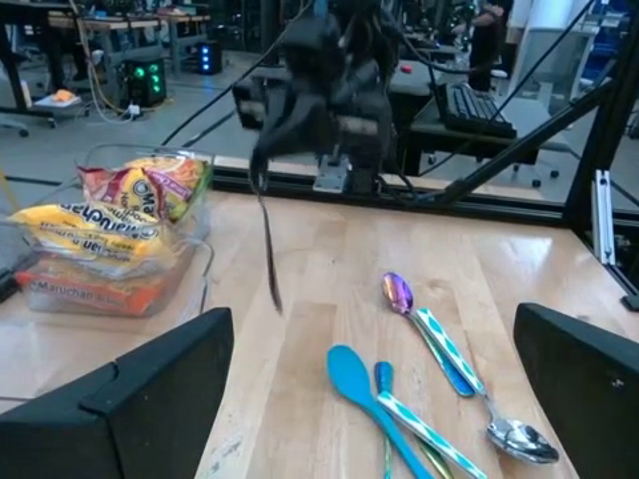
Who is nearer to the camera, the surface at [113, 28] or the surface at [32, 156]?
surface at [32, 156]
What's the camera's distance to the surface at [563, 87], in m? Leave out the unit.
3.17
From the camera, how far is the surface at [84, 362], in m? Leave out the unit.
0.39
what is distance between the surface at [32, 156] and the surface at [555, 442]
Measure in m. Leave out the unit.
3.73
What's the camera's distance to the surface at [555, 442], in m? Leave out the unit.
0.34
